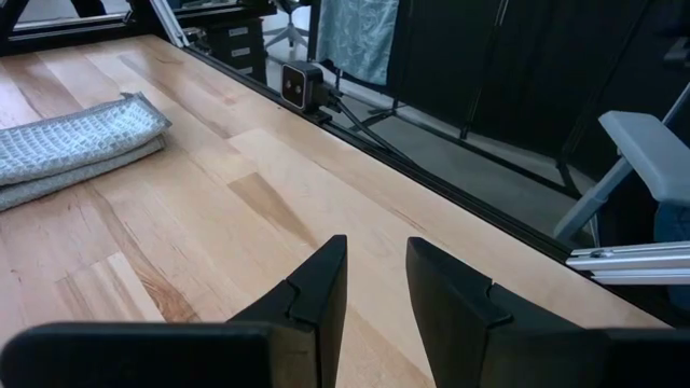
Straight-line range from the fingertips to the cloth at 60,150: 36.9 cm.
